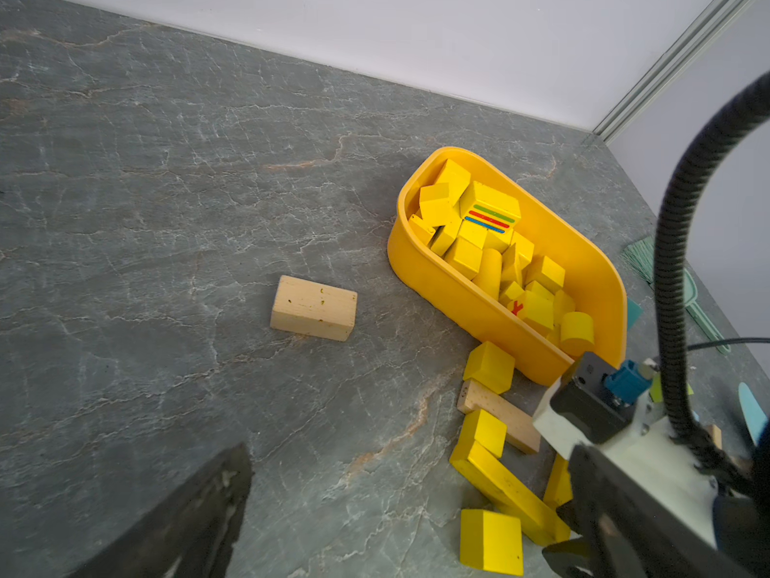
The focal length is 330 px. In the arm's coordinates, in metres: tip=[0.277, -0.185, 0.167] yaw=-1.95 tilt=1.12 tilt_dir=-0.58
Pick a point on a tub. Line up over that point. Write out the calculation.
Tub: pixel (455, 296)
Where the gripper would land: (307, 501)
Offset right in the image ≈ 0.097 m
Offset up in the image ≈ 0.142 m
Image right, in the arm's axes = (cos(yaw), sin(yaw)) = (cos(-1.95), sin(-1.95)) = (-0.370, -0.929)
Image up, in the arm's axes = (-sin(yaw), cos(yaw)) = (0.929, -0.370)
Move = offset right * image right + offset up * image up = 0.097 * (-0.370, -0.929) + 0.142 * (0.929, -0.370) = (0.096, -0.143) m
Target = tip + move = (0.277, -0.185) + (0.096, -0.143) = (0.373, -0.328) m
Length of the move = sqrt(0.096^2 + (-0.143)^2) = 0.172 m
Lined up already (within 0.02 m)? 0.172 >= 0.02, so no
